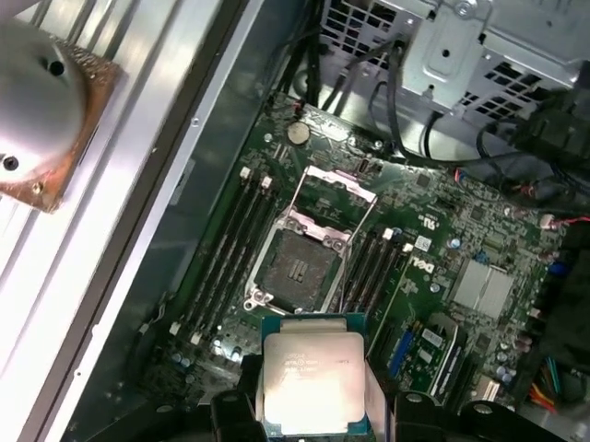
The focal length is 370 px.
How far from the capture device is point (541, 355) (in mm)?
310

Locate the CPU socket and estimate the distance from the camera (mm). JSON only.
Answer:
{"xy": [297, 269], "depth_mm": 329}

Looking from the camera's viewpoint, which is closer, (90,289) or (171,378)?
(90,289)

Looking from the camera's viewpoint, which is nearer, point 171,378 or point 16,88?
point 16,88

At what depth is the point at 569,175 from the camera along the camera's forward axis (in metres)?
0.29

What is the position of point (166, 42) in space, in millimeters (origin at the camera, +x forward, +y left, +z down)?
(359, 126, -180)

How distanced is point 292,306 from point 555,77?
0.27 metres

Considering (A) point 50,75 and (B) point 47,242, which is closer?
(A) point 50,75

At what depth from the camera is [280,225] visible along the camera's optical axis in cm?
33.0

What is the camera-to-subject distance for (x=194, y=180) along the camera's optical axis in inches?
9.58

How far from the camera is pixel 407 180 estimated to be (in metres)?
0.34

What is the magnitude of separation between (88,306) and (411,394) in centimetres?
15.3

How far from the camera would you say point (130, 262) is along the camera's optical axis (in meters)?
0.18

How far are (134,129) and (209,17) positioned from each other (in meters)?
0.13

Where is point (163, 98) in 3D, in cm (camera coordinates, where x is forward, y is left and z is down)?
(35.7, 12.7, -12.4)

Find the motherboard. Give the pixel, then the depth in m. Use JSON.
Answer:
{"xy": [433, 239], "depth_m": 0.335}

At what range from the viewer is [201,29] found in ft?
1.18

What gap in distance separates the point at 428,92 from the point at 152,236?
0.21 meters

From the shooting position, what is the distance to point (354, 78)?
13.89 inches
